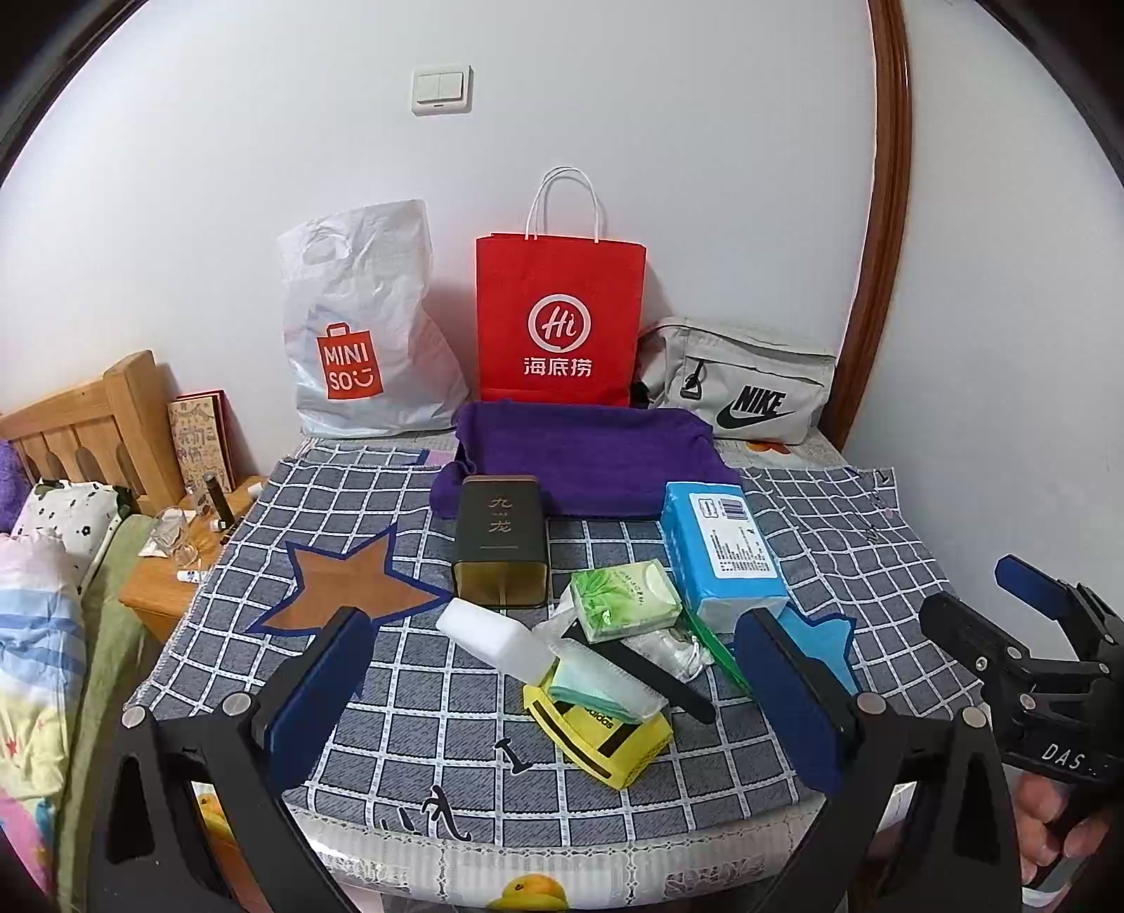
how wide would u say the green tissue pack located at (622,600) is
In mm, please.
~55 millimetres
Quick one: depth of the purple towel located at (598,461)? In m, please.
~0.57 metres
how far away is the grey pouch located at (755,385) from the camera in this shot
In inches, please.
~24 inches
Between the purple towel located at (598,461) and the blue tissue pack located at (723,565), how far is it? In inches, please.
~10 inches
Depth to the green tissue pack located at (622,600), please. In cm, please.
~30 centimetres
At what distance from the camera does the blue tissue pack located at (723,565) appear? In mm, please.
~354 millimetres
